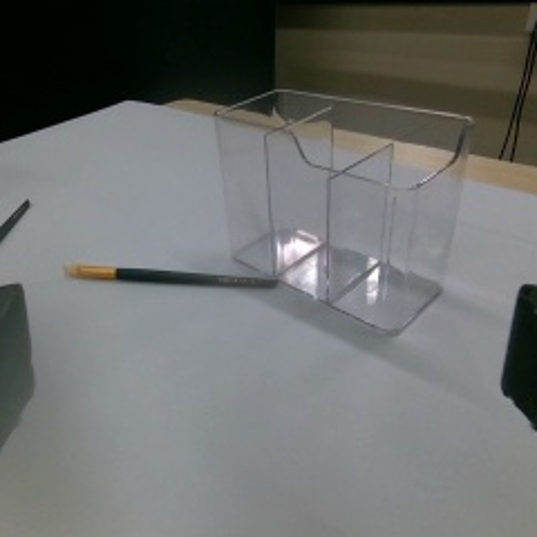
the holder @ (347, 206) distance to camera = 0.234 m.
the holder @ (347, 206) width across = 0.130 m.
